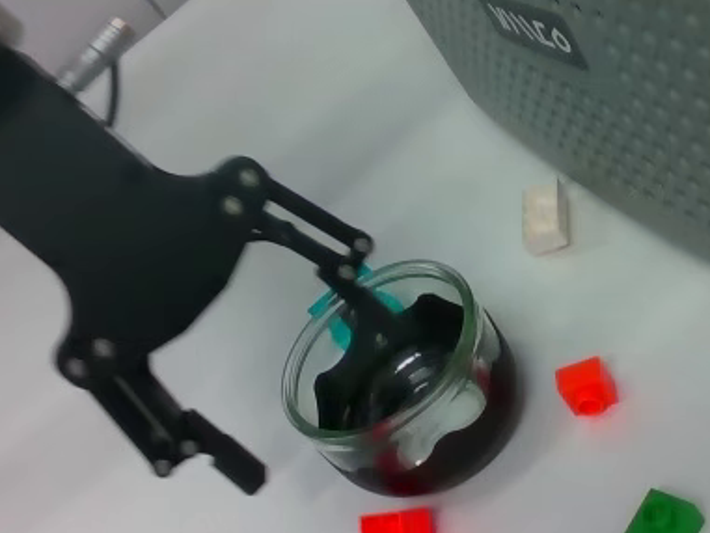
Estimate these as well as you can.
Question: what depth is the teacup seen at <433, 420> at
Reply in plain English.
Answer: That's 36.2 cm.

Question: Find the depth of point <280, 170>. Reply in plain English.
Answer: Somewhere near 58.0 cm.

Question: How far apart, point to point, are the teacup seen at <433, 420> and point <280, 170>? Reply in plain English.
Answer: The distance is about 24.7 cm.

